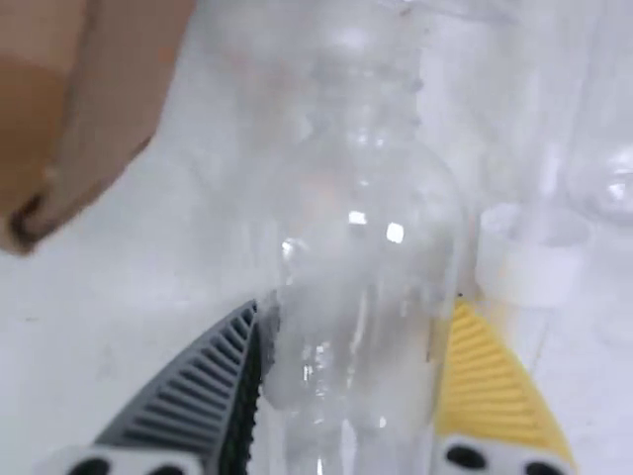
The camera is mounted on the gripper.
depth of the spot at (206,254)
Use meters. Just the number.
0.121
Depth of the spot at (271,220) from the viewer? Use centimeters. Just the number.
11.1
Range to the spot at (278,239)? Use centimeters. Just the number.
11.3
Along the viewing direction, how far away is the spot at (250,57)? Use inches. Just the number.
4.0
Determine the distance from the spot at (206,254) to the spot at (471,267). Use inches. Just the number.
2.8
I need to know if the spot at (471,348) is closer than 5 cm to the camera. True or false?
False
